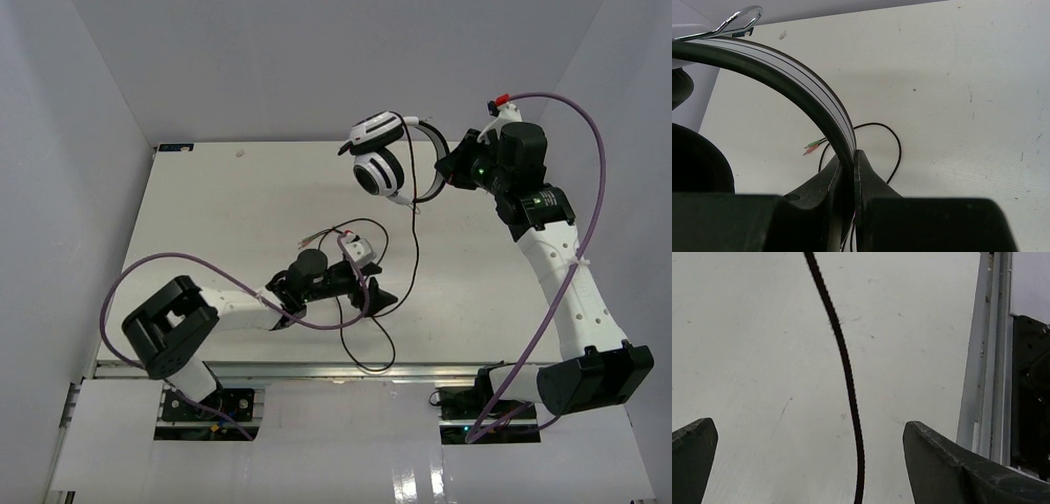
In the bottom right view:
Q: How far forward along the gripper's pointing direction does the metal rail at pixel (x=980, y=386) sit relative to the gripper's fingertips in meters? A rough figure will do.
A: 0.16 m.
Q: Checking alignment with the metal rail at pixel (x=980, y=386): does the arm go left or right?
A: Right.
